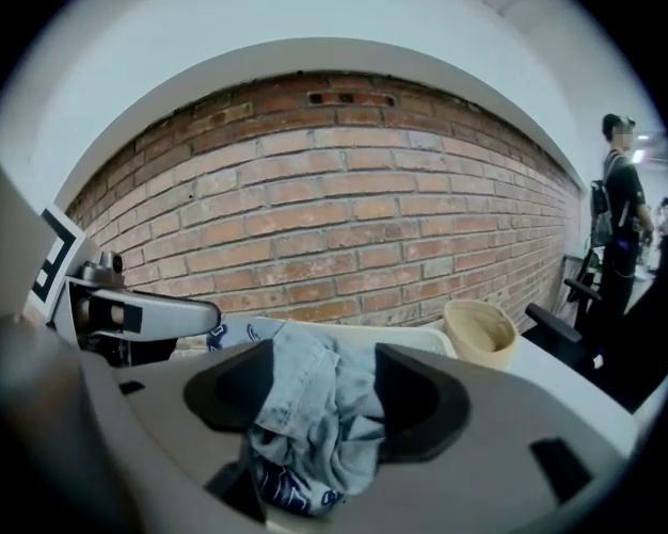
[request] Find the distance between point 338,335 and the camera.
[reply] 25.8 cm, roughly.
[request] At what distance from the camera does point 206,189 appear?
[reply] It's roughly 29.0 cm from the lens.
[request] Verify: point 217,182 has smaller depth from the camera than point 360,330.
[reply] Nope
